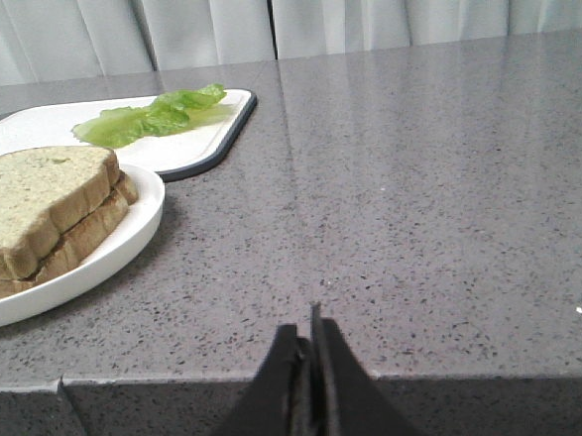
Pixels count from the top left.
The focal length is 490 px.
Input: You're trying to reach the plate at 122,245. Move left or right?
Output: Left.
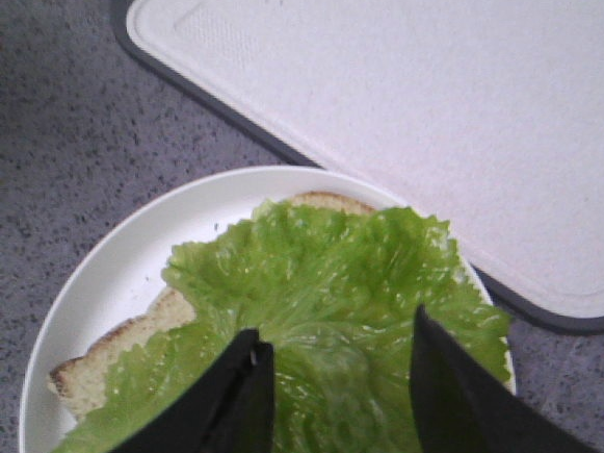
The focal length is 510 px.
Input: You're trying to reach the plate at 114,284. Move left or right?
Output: Left.
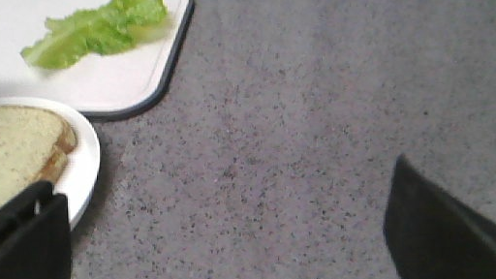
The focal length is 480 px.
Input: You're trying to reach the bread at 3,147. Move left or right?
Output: Left.
